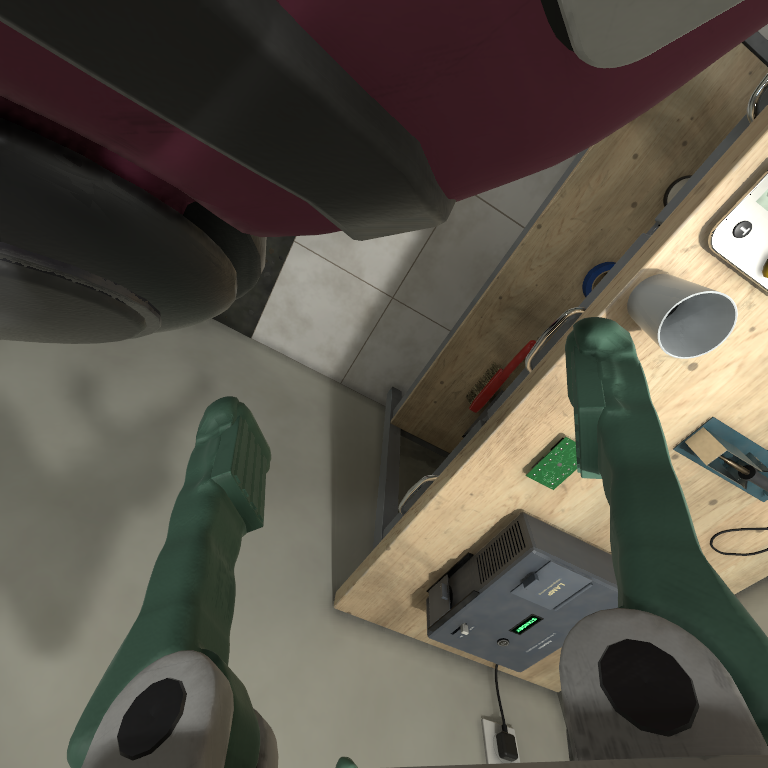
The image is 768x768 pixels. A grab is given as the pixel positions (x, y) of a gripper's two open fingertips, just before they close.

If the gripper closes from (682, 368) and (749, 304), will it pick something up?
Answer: No

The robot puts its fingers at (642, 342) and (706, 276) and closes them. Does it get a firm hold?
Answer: Yes

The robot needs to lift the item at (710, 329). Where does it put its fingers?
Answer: [[648, 347], [715, 281]]

